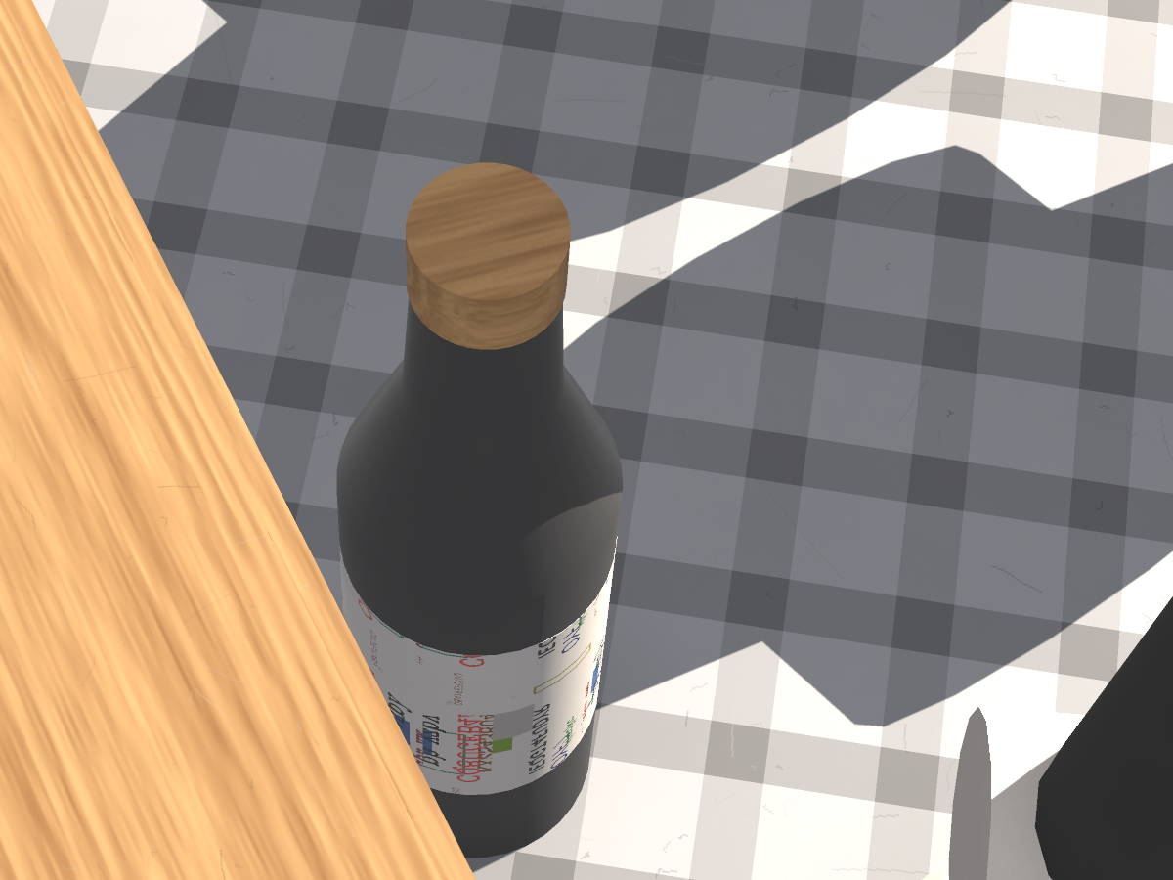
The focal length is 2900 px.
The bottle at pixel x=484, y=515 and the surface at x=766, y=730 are 7 in apart.
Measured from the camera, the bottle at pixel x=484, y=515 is 23 in away.
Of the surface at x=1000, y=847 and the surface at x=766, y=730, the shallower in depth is the surface at x=1000, y=847.
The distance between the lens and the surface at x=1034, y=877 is 23 in.
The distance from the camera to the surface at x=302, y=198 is 32 in.
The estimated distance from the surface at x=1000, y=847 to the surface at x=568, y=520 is 4 in.
